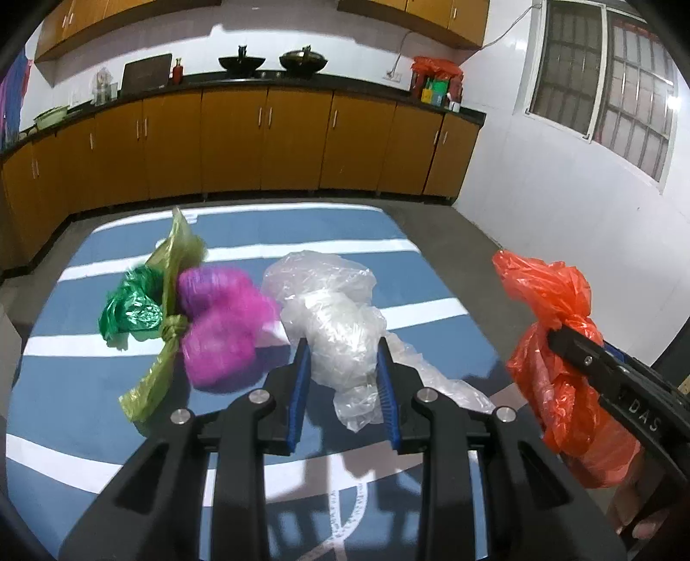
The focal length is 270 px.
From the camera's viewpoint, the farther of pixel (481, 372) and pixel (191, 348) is pixel (481, 372).
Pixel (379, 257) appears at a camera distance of 35.3 cm.
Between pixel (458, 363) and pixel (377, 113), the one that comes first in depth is pixel (458, 363).
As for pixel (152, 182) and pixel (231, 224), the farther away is pixel (152, 182).
